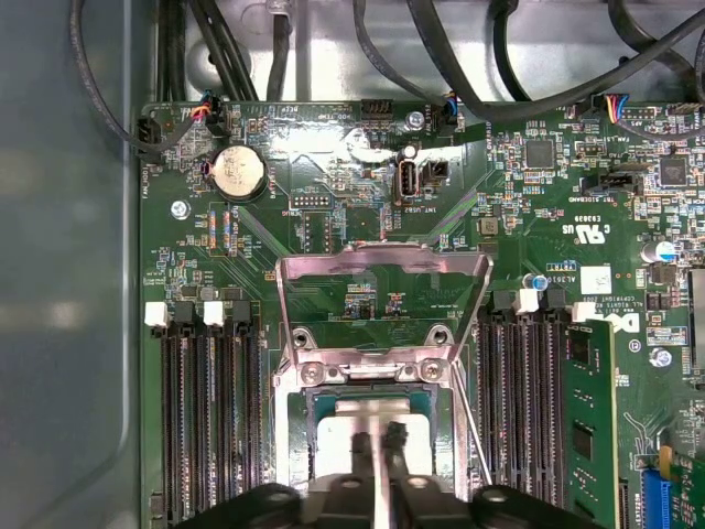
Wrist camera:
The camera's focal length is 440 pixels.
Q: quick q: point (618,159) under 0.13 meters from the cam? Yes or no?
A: no
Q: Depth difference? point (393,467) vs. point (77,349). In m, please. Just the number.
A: 0.024
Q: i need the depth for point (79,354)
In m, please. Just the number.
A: 0.134
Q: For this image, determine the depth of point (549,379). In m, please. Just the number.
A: 0.173
